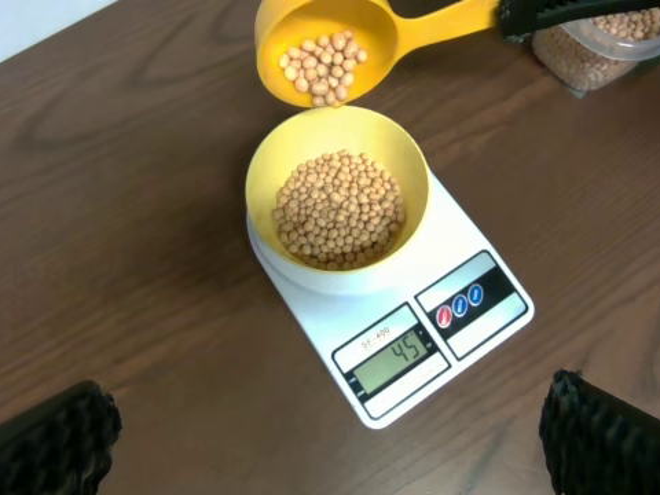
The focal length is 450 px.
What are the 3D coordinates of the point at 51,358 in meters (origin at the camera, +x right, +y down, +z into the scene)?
(-0.214, 0.085, 0.341)

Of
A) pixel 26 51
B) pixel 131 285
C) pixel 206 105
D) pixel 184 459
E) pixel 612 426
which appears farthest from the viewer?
pixel 26 51

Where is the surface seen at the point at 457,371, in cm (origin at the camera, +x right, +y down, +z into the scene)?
(9.0, 8.8, 31.6)

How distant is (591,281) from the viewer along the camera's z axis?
0.350 metres

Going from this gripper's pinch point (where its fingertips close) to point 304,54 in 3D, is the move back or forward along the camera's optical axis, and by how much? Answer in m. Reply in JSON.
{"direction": "forward", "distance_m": 0.121}

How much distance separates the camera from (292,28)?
0.677ft

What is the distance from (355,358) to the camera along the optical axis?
0.315 meters

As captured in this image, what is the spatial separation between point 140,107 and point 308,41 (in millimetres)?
264

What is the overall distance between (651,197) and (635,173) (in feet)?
0.077

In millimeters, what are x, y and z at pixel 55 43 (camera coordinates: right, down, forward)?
(-275, -204, 444)

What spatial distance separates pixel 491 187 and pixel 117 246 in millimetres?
317

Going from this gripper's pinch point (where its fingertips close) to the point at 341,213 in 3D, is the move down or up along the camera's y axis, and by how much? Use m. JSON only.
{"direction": "up", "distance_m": 0.058}

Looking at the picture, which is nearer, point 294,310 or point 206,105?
point 294,310

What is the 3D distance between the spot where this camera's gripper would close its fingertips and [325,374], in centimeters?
24.4

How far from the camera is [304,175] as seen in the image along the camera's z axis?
0.335 m

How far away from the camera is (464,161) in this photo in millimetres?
387

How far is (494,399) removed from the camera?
32.3cm

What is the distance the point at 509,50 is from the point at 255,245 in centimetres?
30.9

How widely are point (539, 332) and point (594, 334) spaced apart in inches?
1.64

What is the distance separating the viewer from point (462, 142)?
39.4cm

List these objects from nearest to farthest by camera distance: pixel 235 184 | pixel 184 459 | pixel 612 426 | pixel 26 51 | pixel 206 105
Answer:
pixel 612 426
pixel 184 459
pixel 235 184
pixel 206 105
pixel 26 51

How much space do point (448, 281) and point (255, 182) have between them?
157 millimetres

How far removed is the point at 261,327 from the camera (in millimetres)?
344

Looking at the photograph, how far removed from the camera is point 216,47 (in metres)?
0.437

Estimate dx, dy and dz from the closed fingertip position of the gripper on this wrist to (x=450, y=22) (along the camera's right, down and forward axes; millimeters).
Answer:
(55, -136, 106)

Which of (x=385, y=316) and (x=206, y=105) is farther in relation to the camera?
(x=206, y=105)
